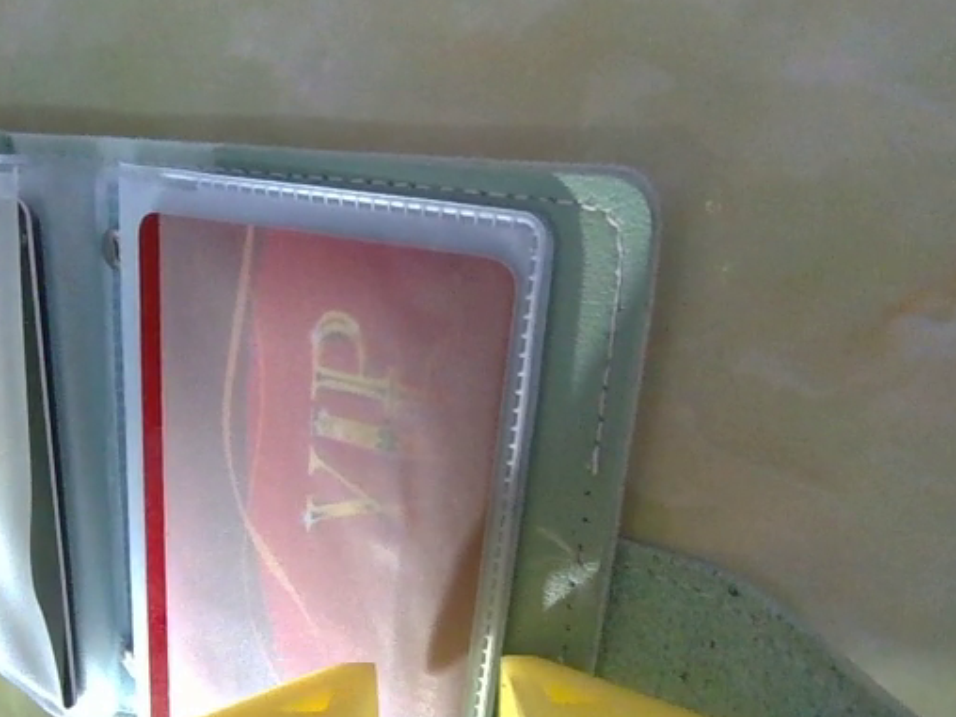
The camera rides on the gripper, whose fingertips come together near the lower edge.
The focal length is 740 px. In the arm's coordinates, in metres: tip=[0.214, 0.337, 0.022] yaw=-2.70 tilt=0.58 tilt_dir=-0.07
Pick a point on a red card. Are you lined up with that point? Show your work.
Red card: pixel (326, 501)
Going straight down, the gripper lands at: (439, 694)
Error right in the picture ≈ -0.014 m
Error up in the picture ≈ 0.024 m
Picture right, in the arm's axes = (cos(yaw), sin(yaw)) = (cos(-2.70), sin(-2.70)) = (-0.904, -0.427)
Picture up, in the arm's axes = (-sin(yaw), cos(yaw)) = (0.427, -0.904)
Move = error right · picture right + error up · picture up = -0.014 · (-0.904, -0.427) + 0.024 · (0.427, -0.904) = (0.023, -0.016) m
New position = tip + move = (0.214, 0.337) + (0.023, -0.016) = (0.237, 0.321) m
Distance to move = √(0.023² + (-0.016)²) = 0.028 m
Lined up (within 0.02 m)? 0.028 ≥ 0.02, so no
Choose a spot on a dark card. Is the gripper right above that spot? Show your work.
Dark card: pixel (47, 501)
Going straight down, the gripper lands at: (439, 694)
Error right in the picture ≈ -0.068 m
Error up in the picture ≈ 0.019 m
Picture right, in the arm's axes = (cos(yaw), sin(yaw)) = (cos(-2.70), sin(-2.70)) = (-0.904, -0.427)
Picture up, in the arm's axes = (-sin(yaw), cos(yaw)) = (0.427, -0.904)
Move = error right · picture right + error up · picture up = -0.068 · (-0.904, -0.427) + 0.019 · (0.427, -0.904) = (0.070, 0.012) m
New position = tip + move = (0.214, 0.337) + (0.070, 0.012) = (0.284, 0.349) m
Distance to move = √(0.070² + 0.012²) = 0.071 m
Lined up (within 0.02 m)? 0.071 ≥ 0.02, so no
